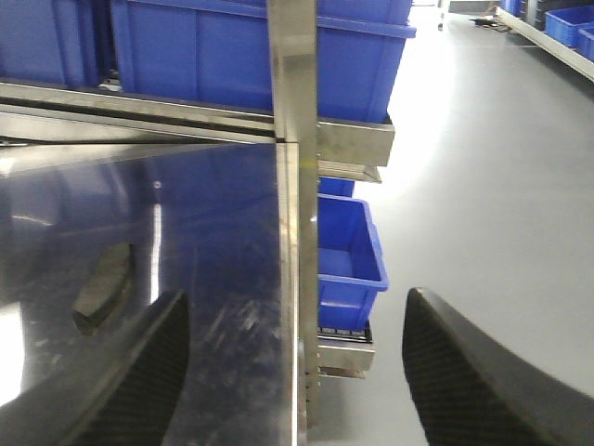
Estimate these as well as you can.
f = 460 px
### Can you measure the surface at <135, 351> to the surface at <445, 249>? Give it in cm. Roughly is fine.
181 cm

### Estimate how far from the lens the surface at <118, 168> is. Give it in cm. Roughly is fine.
64 cm

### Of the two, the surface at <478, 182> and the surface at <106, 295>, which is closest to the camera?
the surface at <106, 295>

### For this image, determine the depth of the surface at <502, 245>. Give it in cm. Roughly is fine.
180 cm

